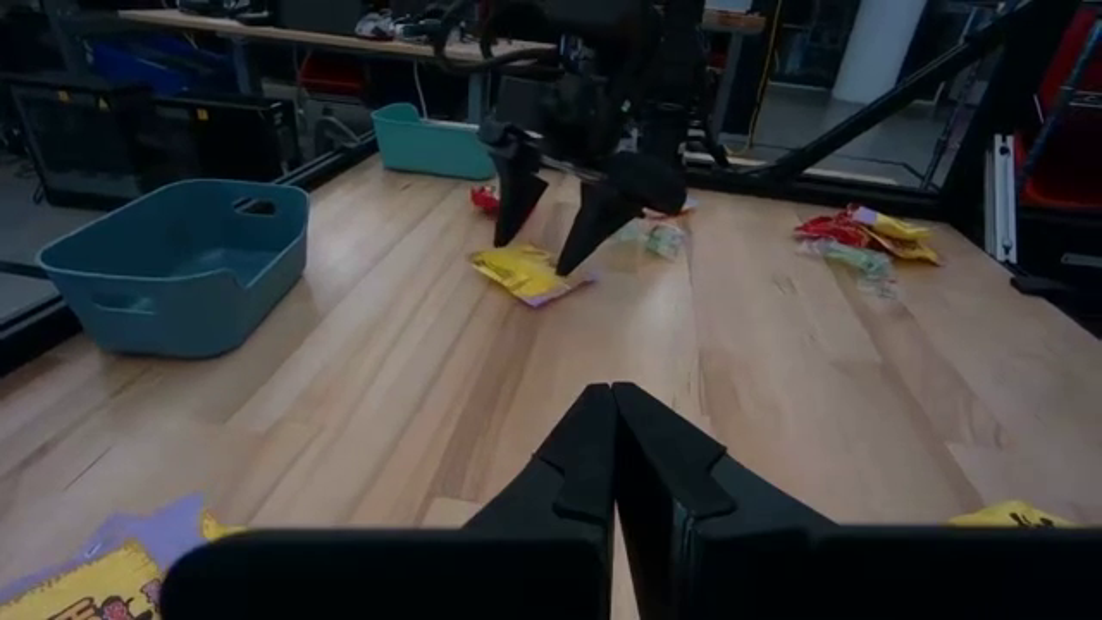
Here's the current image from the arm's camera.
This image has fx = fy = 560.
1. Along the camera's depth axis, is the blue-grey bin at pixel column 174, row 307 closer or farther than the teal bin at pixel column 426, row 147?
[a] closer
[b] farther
a
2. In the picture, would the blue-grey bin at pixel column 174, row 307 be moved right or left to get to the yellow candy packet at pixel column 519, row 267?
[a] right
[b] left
a
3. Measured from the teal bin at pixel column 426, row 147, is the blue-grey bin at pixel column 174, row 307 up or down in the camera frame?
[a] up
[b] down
b
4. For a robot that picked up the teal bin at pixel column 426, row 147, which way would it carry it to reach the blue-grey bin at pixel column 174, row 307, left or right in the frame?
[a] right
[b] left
b
